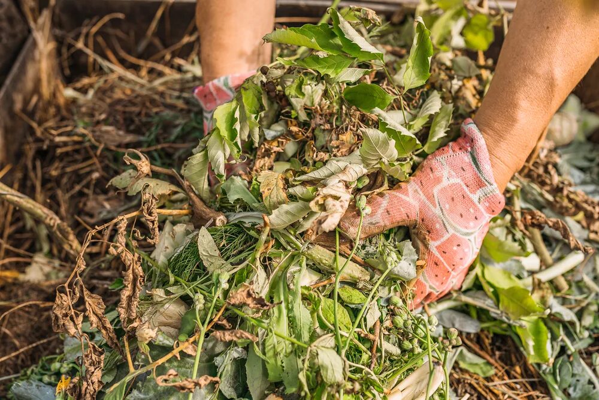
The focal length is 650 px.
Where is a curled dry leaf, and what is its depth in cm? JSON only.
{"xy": [129, 277], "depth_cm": 53.9}
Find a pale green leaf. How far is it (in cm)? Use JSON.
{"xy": [419, 57], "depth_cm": 57.9}
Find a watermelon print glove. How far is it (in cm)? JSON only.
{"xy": [440, 212], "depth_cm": 59.2}
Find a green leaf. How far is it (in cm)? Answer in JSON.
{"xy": [308, 38], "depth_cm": 57.4}
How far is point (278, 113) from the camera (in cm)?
65.5
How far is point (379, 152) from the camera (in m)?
0.558
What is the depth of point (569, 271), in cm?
73.1
